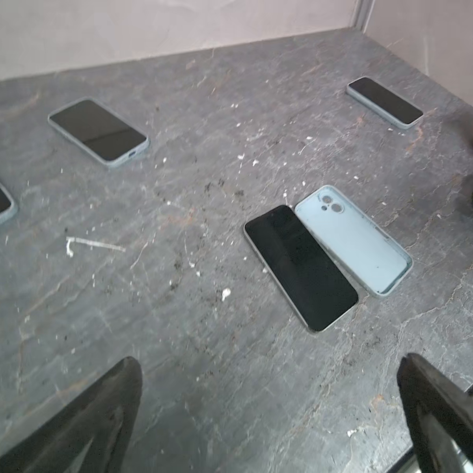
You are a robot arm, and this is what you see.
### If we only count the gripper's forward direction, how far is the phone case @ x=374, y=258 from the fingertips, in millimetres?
Roughly 213 millimetres.

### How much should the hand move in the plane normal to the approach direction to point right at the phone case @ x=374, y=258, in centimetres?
Right: 13.3 centimetres, then down: 9.5 centimetres.

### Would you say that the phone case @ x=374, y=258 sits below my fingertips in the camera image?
No.

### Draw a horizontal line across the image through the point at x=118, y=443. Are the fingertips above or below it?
Above.

